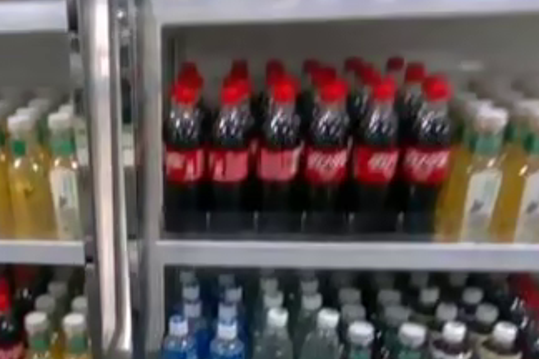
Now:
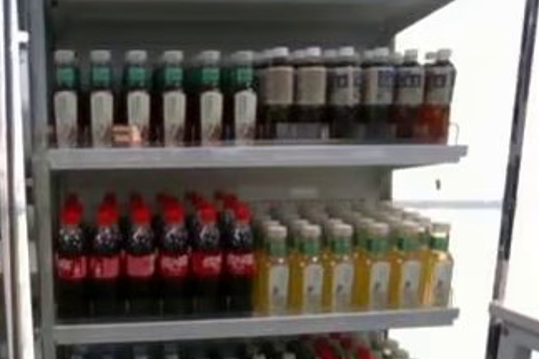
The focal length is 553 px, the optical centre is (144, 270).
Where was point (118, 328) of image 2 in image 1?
[242, 248]
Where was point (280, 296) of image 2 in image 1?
[481, 215]
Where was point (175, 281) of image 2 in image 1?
[326, 188]
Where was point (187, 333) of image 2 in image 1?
[335, 259]
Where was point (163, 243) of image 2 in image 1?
[313, 133]
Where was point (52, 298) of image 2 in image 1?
[159, 204]
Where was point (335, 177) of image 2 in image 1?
out of view
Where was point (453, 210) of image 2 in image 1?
out of view
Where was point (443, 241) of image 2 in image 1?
out of view
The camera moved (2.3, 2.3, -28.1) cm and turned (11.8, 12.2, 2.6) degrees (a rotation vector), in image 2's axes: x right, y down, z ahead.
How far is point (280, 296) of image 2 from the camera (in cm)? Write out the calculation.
Same point in image 1: (481, 215)
Lens distortion: small
Without the rotation = (481, 215) rotated by (-11.8, -12.2, -2.6) degrees = (336, 318)
Shift in x = 336 - 280 = 56 px
Pixels from centre = 336 - 144 = 192 px
Depth = (focal length * move right - pixels from centre * move ahead) / shift = (553 * 2.3 - 192 * (-28.1)) / 56 = (1271.9 - (-5395.2)) / 56 = 6667.1 / 56 = 119.1 cm
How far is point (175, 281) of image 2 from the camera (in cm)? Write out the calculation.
Same point in image 1: (326, 188)
Lens distortion: small
Without the rotation = (326, 188) rotated by (-11.8, -12.2, -2.6) degrees = (200, 299)
Shift in x = 200 - 175 = 25 px
Pixels from centre = 200 - 144 = 56 px
Depth = (focal length * move right - pixels from centre * move ahead) / shift = (553 * 2.3 - 56 * (-28.1)) / 25 = (1271.9 - (-1573.6)) / 25 = 2845.5 / 25 = 113.8 cm
